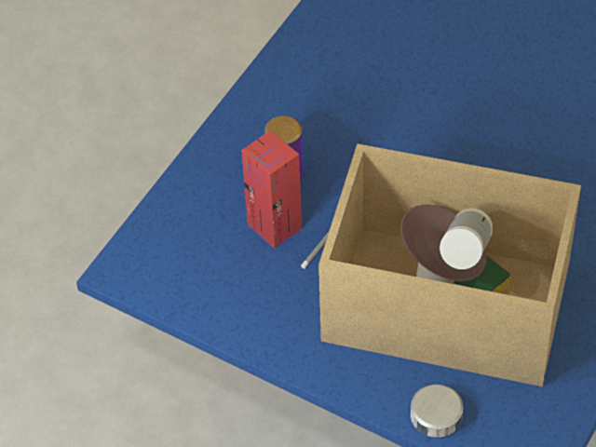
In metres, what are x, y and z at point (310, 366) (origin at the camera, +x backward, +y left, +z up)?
(-3.099, -0.021, -0.241)

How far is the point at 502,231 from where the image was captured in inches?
124.76

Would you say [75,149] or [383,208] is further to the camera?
[75,149]

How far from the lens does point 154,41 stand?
440.0 centimetres

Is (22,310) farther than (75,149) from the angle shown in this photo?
No

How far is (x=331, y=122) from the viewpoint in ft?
11.244

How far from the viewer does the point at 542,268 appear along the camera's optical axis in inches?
126.23

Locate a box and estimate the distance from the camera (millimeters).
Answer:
[272, 188], 3119 millimeters

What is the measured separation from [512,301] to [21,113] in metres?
1.727

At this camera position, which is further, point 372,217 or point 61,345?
point 61,345

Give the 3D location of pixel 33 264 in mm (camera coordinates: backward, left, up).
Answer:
(-4004, 574, -90)

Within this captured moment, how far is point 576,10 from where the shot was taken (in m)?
3.585

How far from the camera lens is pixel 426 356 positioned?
308.1 cm

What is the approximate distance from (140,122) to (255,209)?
42.88 inches

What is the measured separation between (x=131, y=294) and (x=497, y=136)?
2.437 ft

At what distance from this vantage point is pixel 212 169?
336.6 centimetres

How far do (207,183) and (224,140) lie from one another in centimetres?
10.7

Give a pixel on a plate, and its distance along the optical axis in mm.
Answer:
(428,237), 3105 mm

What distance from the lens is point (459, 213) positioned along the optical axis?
10.080 ft
